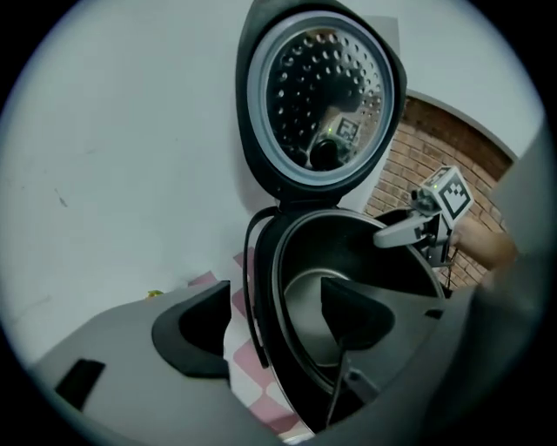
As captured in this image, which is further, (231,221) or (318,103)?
(231,221)

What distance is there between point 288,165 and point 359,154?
0.136 m

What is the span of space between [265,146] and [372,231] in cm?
19.0

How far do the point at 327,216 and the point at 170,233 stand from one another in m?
0.235

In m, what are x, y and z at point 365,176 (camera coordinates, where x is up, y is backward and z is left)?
(0.082, -0.210, -0.168)

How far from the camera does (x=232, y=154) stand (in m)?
0.188

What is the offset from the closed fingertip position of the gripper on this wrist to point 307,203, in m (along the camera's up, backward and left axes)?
(0.079, -0.088, -0.041)

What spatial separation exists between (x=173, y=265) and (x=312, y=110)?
331mm

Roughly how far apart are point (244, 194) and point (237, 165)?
58mm

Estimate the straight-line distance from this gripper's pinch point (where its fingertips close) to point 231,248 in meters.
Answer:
0.219

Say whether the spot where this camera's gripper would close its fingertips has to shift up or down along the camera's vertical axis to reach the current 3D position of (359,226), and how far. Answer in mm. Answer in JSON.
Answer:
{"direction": "up", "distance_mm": 45}

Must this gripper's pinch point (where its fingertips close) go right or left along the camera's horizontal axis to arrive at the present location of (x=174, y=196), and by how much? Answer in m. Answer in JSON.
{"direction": "left", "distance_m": 0.152}

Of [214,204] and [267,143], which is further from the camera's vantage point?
[214,204]

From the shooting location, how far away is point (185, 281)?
0.818 ft

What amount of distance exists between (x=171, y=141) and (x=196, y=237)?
0.161 meters

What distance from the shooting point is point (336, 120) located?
0.458 ft

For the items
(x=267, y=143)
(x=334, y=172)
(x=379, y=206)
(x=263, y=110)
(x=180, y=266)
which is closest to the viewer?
(x=263, y=110)

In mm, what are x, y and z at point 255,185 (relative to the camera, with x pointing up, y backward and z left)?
(67, -252, 40)

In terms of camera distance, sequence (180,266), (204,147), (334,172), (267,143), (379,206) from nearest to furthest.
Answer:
(267,143) < (204,147) < (334,172) < (180,266) < (379,206)

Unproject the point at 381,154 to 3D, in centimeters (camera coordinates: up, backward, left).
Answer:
(11.9, -18.5, -19.2)

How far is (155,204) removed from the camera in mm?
142

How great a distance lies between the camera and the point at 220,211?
0.752ft

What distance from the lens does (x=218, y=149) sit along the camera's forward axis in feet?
0.557

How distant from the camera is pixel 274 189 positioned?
0.534 feet

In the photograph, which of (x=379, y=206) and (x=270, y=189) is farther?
(x=379, y=206)

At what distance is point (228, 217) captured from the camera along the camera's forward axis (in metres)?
0.248

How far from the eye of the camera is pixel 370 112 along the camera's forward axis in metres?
0.139
